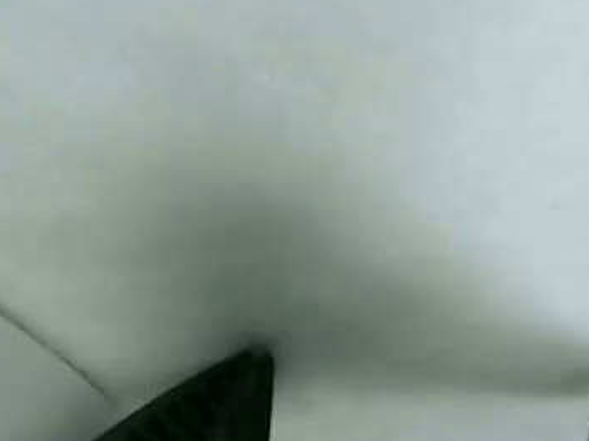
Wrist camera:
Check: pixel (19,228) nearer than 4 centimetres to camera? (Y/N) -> N
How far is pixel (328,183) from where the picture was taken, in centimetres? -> ~10.5 centimetres
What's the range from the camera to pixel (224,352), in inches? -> ~5.1 inches
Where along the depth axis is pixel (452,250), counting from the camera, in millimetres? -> ~114 millimetres
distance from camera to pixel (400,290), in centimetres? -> ~12.0 centimetres
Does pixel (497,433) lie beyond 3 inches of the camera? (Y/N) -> Y
